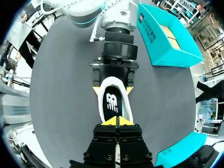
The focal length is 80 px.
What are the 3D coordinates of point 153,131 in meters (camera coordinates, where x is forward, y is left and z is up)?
(0.237, -0.161, -0.186)

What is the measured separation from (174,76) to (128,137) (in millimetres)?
364

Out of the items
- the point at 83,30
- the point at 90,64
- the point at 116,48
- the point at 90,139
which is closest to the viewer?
the point at 116,48

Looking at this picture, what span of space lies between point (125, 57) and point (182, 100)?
368mm

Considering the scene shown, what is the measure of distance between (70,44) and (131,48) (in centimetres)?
33.4

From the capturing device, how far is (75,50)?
0.304 m

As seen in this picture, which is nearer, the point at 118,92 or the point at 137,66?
the point at 137,66

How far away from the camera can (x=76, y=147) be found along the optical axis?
0.711 feet

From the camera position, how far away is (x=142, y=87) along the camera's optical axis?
10.78 inches

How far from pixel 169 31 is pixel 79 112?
0.727 m

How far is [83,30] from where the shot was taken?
33.4 centimetres

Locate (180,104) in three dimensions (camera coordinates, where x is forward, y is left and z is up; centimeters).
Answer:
(25.9, -32.6, -9.6)

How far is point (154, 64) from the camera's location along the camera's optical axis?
0.285m

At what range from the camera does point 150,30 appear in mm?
244

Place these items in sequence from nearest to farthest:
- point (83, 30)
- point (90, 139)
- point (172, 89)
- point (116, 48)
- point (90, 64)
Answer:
point (116, 48) → point (90, 64) → point (90, 139) → point (172, 89) → point (83, 30)

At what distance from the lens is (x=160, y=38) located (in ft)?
0.644

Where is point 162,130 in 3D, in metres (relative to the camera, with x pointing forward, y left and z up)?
(0.235, -0.210, -0.196)

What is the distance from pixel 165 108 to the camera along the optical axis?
0.842 ft

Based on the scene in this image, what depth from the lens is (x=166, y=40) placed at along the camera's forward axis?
17.7cm

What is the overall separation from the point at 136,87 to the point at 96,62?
164 mm

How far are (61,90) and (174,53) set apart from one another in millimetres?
430

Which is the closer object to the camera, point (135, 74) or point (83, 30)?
point (135, 74)
